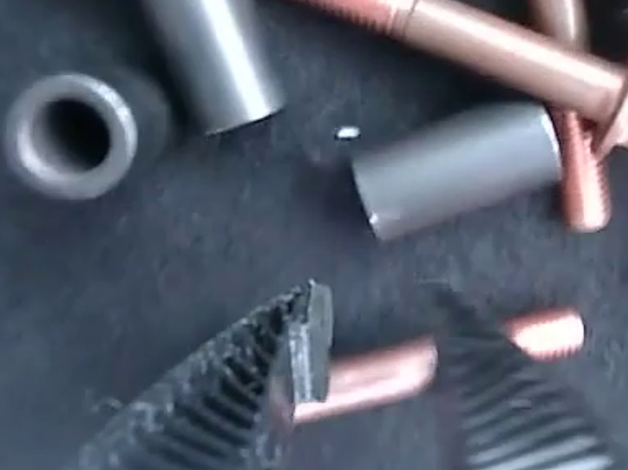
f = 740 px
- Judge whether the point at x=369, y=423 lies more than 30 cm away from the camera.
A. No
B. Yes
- A. No
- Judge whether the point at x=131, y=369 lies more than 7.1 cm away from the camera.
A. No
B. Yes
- B. Yes
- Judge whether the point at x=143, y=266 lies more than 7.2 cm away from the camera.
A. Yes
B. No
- A. Yes
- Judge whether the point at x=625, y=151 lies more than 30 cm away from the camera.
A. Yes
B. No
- B. No
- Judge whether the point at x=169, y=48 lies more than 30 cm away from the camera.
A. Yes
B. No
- B. No
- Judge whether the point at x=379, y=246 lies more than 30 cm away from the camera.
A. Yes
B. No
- B. No
